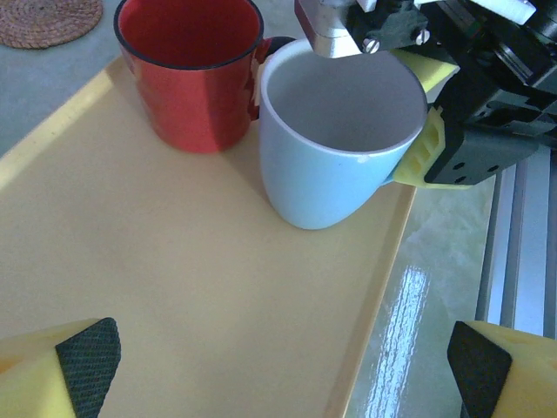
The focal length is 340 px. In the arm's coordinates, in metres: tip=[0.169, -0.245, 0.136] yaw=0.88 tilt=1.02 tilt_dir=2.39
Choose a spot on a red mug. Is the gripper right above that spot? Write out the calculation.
Red mug: pixel (194, 52)
Spot straight below the gripper: (263, 358)
Gap right in the picture ≈ -0.063 m
Gap up in the picture ≈ 0.218 m
Picture right, in the arm's axes = (cos(yaw), sin(yaw)) = (cos(0.88), sin(0.88)) = (0.637, 0.771)
Picture up, in the arm's axes = (-sin(yaw), cos(yaw)) = (-0.771, 0.637)
Move = gap right × picture right + gap up × picture up = -0.063 × (0.637, 0.771) + 0.218 × (-0.771, 0.637) = (-0.208, 0.090) m
Target = tip + move = (0.169, -0.245) + (-0.208, 0.090) = (-0.039, -0.155) m
Length of the move = √((-0.208)² + 0.090²) = 0.227 m
Lined up (within 0.02 m)? 0.227 ≥ 0.02, so no
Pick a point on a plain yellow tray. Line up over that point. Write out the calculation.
Plain yellow tray: pixel (244, 313)
Spot straight below the gripper: (263, 358)
Gap right in the picture ≈ -0.012 m
Gap up in the picture ≈ 0.026 m
Picture right, in the arm's axes = (cos(yaw), sin(yaw)) = (cos(0.88), sin(0.88)) = (0.637, 0.771)
Picture up, in the arm's axes = (-sin(yaw), cos(yaw)) = (-0.771, 0.637)
Move = gap right × picture right + gap up × picture up = -0.012 × (0.637, 0.771) + 0.026 × (-0.771, 0.637) = (-0.028, 0.007) m
Target = tip + move = (0.169, -0.245) + (-0.028, 0.007) = (0.141, -0.238) m
Length of the move = √((-0.028)² + 0.007²) = 0.029 m
Lined up to begin with (within 0.02 m)? 0.029 ≥ 0.02, so no
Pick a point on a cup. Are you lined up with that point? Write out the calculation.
Cup: pixel (343, 117)
Spot straight below the gripper: (263, 358)
Gap right in the picture ≈ 0.043 m
Gap up in the picture ≈ 0.133 m
Picture right, in the arm's axes = (cos(yaw), sin(yaw)) = (cos(0.88), sin(0.88)) = (0.637, 0.771)
Picture up, in the arm's axes = (-sin(yaw), cos(yaw)) = (-0.771, 0.637)
Move = gap right × picture right + gap up × picture up = 0.043 × (0.637, 0.771) + 0.133 × (-0.771, 0.637) = (-0.075, 0.118) m
Target = tip + move = (0.169, -0.245) + (-0.075, 0.118) = (0.094, -0.127) m
Length of the move = √((-0.075)² + 0.118²) = 0.140 m
Lined up (within 0.02 m)? 0.140 ≥ 0.02, so no
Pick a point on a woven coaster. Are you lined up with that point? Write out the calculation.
Woven coaster: pixel (31, 23)
Spot straight below the gripper: (263, 358)
Gap right in the picture ≈ -0.220 m
Gap up in the picture ≈ 0.272 m
Picture right, in the arm's axes = (cos(yaw), sin(yaw)) = (cos(0.88), sin(0.88)) = (0.637, 0.771)
Picture up, in the arm's axes = (-sin(yaw), cos(yaw)) = (-0.771, 0.637)
Move = gap right × picture right + gap up × picture up = -0.220 × (0.637, 0.771) + 0.272 × (-0.771, 0.637) = (-0.350, 0.004) m
Target = tip + move = (0.169, -0.245) + (-0.350, 0.004) = (-0.181, -0.241) m
Length of the move = √((-0.350)² + 0.004²) = 0.350 m
Lined up (within 0.02 m)? 0.350 ≥ 0.02, so no
